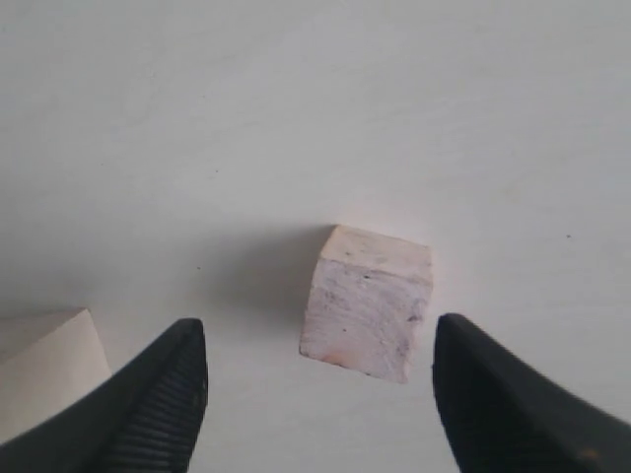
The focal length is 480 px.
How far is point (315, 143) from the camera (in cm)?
19.5
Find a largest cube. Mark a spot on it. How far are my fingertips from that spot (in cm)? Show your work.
Where the fingertips would meet: at (320, 357), depth ≈ 12.0 cm
Largest cube: at (371, 286), depth ≈ 15.9 cm
Forward = object depth - fingertip depth = 15.9 - 12.0 = 3.9 cm
Right of the fingertips ≈ 1.7 cm
Down from the fingertips ≈ -1.2 cm
Total distance = sqrt(forward^2 + right^2 + down^2) = sqrt(3.9^2 + 1.7^2 + (-1.2)^2) = 4.4 cm
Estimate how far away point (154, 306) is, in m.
0.232
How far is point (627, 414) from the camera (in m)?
0.198
